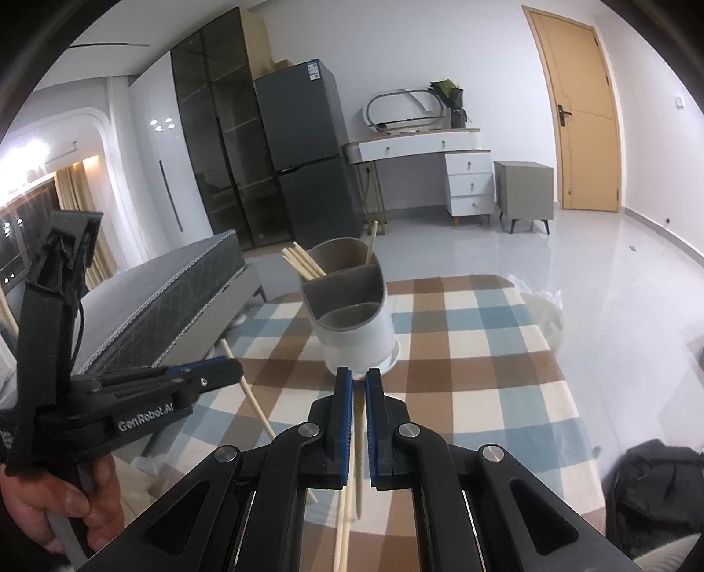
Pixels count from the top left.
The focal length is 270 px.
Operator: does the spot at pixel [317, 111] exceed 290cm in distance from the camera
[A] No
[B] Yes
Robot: A
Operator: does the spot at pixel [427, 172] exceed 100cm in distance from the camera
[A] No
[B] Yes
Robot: B
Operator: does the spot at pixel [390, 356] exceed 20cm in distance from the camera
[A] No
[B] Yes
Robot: B
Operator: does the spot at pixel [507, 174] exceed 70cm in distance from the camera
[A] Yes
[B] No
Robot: A
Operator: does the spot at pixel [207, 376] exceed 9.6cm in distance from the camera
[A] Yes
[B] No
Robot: A
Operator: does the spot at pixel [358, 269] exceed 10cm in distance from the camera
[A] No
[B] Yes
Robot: B
